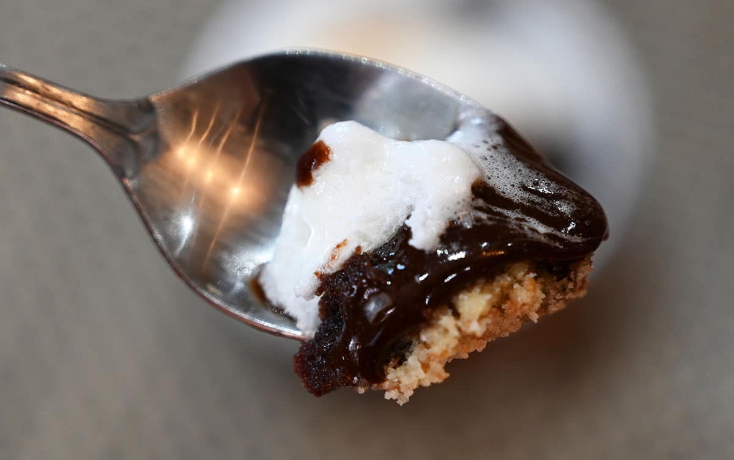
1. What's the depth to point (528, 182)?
Close to 0.061 metres.
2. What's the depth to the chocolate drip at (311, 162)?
Close to 0.064 metres.
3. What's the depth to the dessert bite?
Close to 0.056 metres.
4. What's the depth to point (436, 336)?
Close to 0.057 metres.
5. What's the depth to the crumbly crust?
Close to 0.057 metres.
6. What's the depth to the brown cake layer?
Close to 0.055 metres.
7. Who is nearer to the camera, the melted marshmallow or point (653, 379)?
Pretty sure it's the melted marshmallow.
